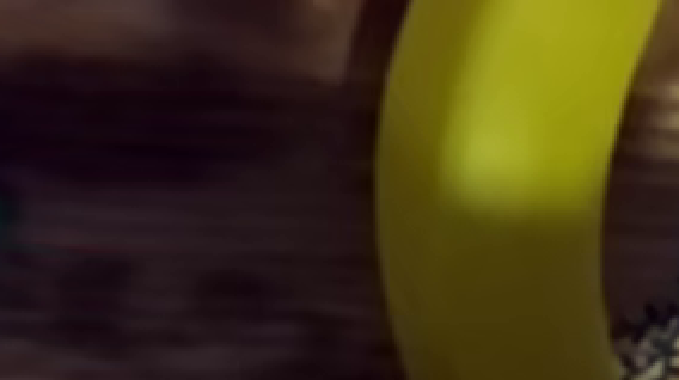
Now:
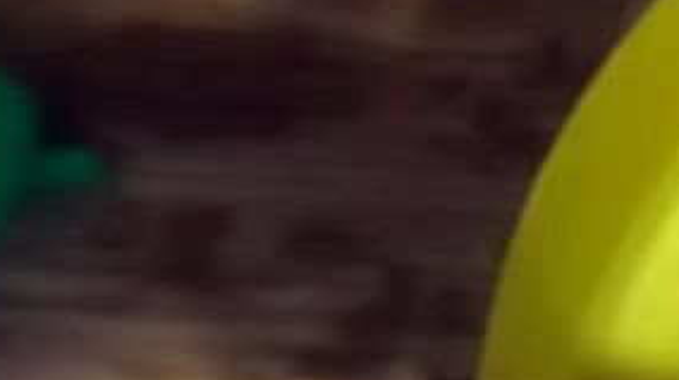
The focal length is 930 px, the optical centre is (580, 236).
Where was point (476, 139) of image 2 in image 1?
hidden
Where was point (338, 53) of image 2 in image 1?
[257, 88]
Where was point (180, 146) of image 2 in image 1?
[81, 192]
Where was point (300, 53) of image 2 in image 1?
[214, 88]
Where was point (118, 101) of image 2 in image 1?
[12, 141]
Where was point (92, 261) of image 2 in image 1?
out of view
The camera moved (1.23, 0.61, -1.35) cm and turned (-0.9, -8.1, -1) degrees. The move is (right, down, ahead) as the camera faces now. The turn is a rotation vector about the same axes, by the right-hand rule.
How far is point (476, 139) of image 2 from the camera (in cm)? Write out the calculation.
Match in image 1: hidden, so can't triangulate
Depth ≈ 17.1 cm
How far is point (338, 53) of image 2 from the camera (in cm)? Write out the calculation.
Match in image 1: (257, 88)
Lens distortion: too large to triangulate
Depth ≈ 16.0 cm
